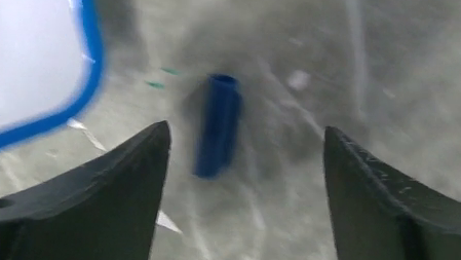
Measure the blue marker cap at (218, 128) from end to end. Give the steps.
Physical size ≈ 4.2 cm
Opposite edges: (211, 178), (227, 75)
Size in pixels = √((227 - 211)² + (178 - 75)²) = 104 px
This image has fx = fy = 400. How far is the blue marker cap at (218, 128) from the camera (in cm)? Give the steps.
Distance from the camera = focal length × physical size / size in pixels = 400 × 4.2 / 104 = 16.2 cm
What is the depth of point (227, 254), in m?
0.189
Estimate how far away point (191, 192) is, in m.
0.177
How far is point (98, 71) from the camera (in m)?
0.130
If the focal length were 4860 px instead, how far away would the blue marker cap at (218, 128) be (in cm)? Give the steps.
Distance from the camera = focal length × physical size / size in pixels = 4860 × 4.2 / 104 = 196.3 cm
